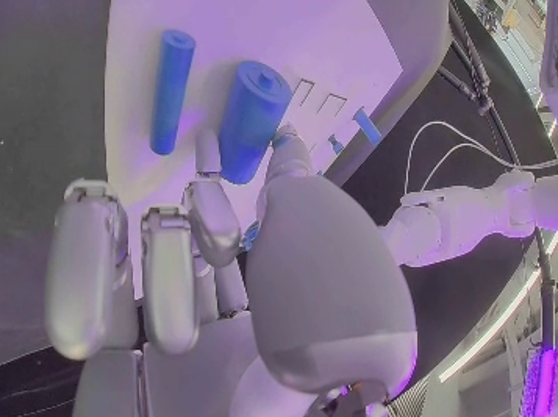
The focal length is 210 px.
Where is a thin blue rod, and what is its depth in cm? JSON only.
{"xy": [171, 91], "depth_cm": 8.1}
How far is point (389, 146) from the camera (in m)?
0.622
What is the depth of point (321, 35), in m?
0.125
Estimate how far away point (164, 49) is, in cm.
7.0
